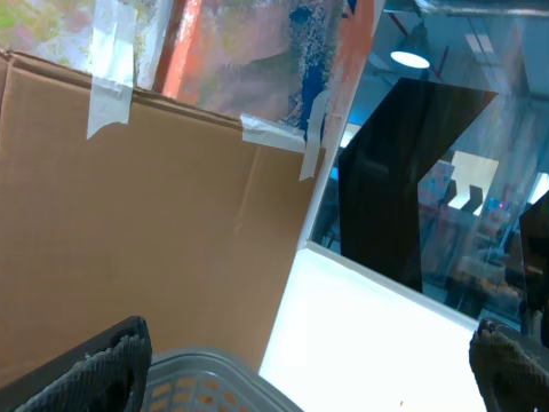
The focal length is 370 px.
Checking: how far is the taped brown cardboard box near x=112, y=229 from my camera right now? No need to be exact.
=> Relative to the camera, the taped brown cardboard box near x=112, y=229 sits at a depth of 536 millimetres.
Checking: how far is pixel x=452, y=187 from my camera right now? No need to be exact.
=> Relative to the camera, pixel x=452, y=187 sits at a depth of 717 millimetres.
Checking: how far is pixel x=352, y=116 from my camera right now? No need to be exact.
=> Relative to the camera, pixel x=352, y=116 sits at a depth of 866 millimetres.
